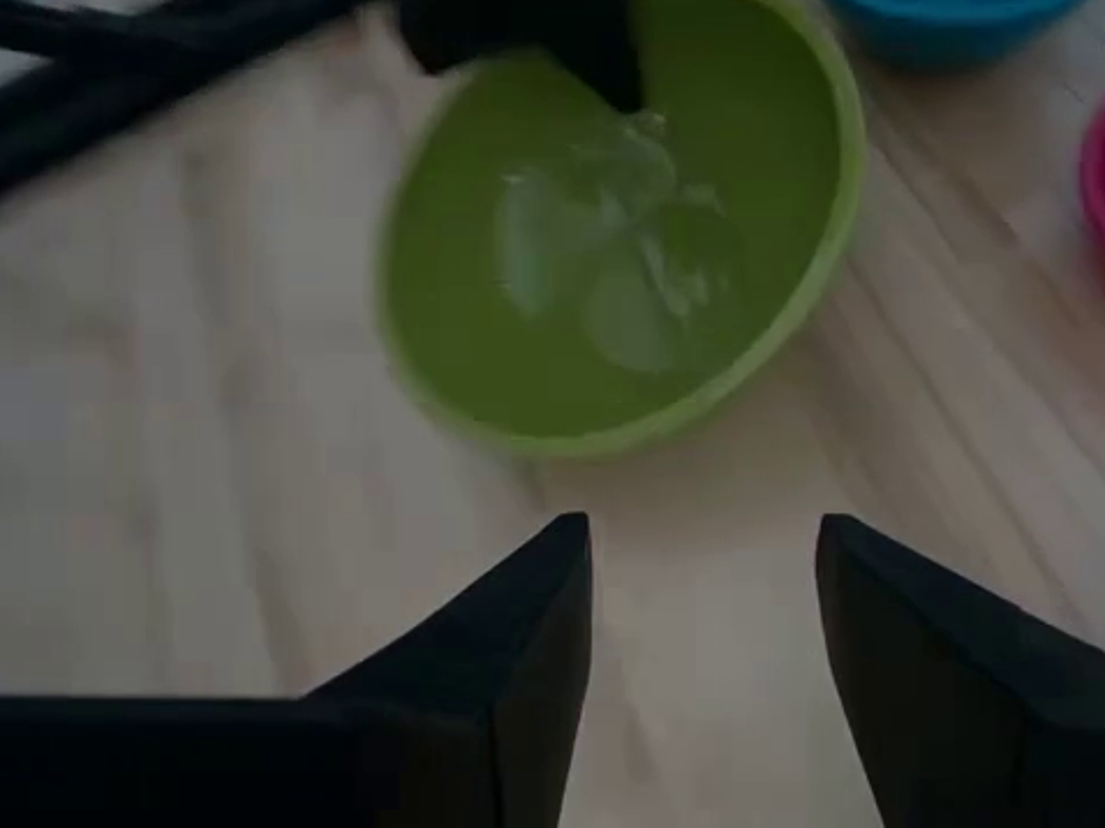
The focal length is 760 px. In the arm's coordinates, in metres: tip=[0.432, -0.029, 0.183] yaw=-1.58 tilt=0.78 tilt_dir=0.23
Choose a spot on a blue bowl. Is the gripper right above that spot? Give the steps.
Blue bowl: pixel (928, 31)
Going straight down, the gripper lands at: (777, 659)
Error right in the picture ≈ 0.080 m
Error up in the picture ≈ 0.233 m
Picture right, in the arm's axes = (cos(yaw), sin(yaw)) = (cos(-1.58), sin(-1.58)) = (-0.009, -1.000)
Picture up, in the arm's axes = (-sin(yaw), cos(yaw)) = (1.000, -0.009)
Move = error right · picture right + error up · picture up = 0.080 · (-0.009, -1.000) + 0.233 · (1.000, -0.009) = (0.232, -0.082) m
Target = tip + move = (0.432, -0.029) + (0.232, -0.082) = (0.664, -0.111) m
Distance to move = √(0.232² + (-0.082)²) = 0.246 m
Lined up (within 0.02 m)? 0.246 ≥ 0.02, so no
